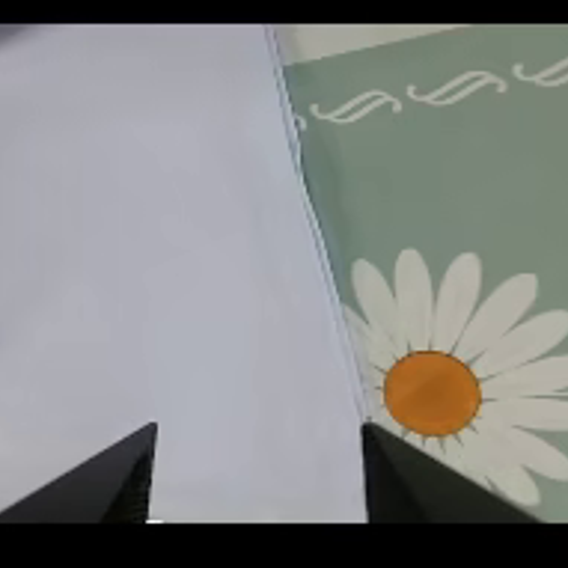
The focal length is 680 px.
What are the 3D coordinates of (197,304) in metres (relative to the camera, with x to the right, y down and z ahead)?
(-0.038, 0.009, 0.299)

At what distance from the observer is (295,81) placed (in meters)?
0.258

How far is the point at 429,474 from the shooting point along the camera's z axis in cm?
15.6

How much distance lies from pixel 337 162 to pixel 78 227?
122 millimetres

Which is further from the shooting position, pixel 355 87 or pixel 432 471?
pixel 355 87

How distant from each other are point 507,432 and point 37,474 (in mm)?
238

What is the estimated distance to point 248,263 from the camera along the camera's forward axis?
287mm

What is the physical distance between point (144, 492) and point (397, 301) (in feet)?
0.443

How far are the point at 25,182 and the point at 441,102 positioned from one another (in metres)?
0.183

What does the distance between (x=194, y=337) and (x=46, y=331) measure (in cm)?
8.0

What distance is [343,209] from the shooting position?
26.8 centimetres

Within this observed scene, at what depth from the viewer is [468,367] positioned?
0.271 metres

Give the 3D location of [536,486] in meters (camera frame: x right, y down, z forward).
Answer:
(0.101, 0.081, 0.276)

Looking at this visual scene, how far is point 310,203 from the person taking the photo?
27.1cm

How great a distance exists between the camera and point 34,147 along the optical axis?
0.299m

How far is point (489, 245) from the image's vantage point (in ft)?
0.841

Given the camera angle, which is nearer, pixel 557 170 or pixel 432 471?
pixel 432 471

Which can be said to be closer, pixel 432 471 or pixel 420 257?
pixel 432 471

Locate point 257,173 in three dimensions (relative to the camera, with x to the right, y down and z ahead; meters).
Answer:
(-0.011, -0.044, 0.274)

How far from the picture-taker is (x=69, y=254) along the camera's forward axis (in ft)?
1.020

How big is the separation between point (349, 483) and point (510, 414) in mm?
76
